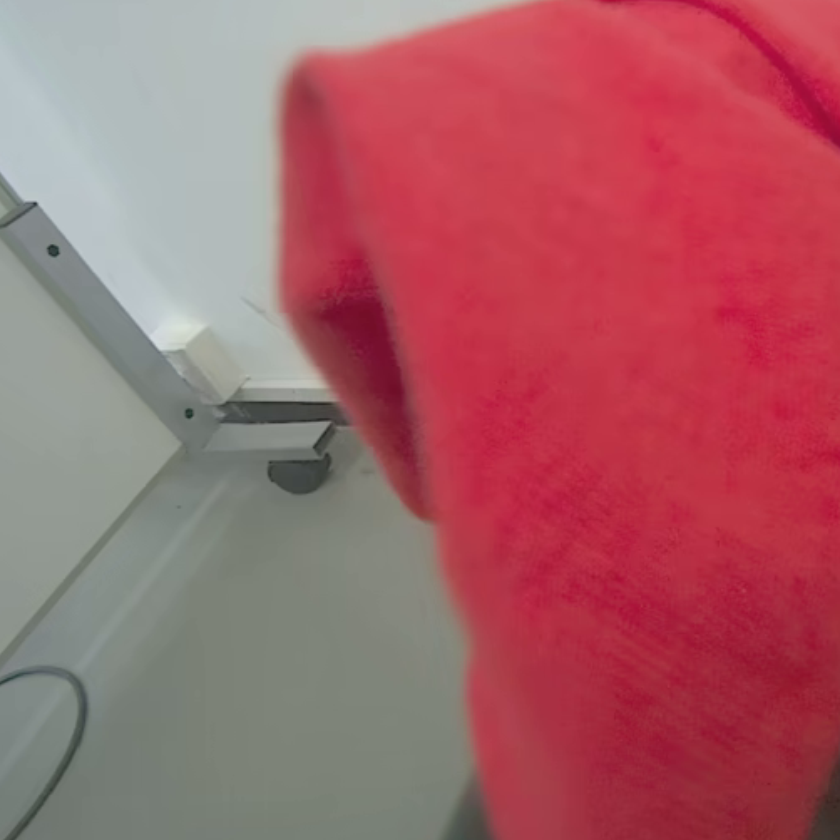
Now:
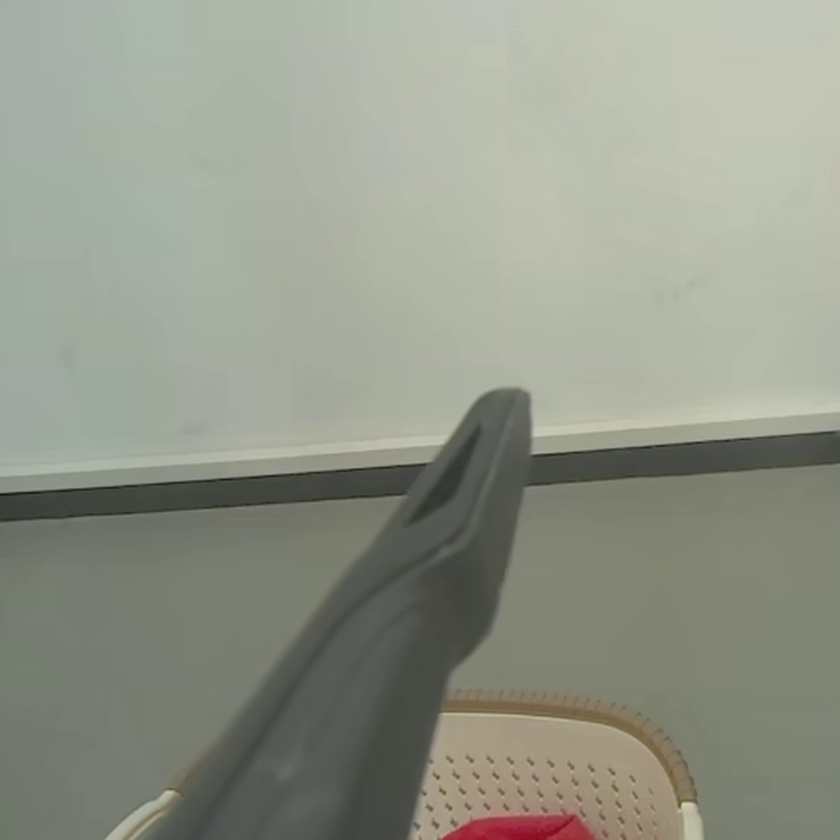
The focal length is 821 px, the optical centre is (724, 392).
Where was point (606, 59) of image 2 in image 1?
out of view
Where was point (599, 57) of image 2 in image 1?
out of view
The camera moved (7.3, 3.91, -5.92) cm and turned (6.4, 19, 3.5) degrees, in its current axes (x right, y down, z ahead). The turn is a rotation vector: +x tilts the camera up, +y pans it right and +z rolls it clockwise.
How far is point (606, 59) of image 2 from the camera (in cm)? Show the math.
In image 1: out of view, so can't triangulate
Depth by eye ≈ 60.5 cm
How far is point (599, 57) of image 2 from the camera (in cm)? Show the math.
In image 1: out of view, so can't triangulate
Depth by eye ≈ 60.4 cm
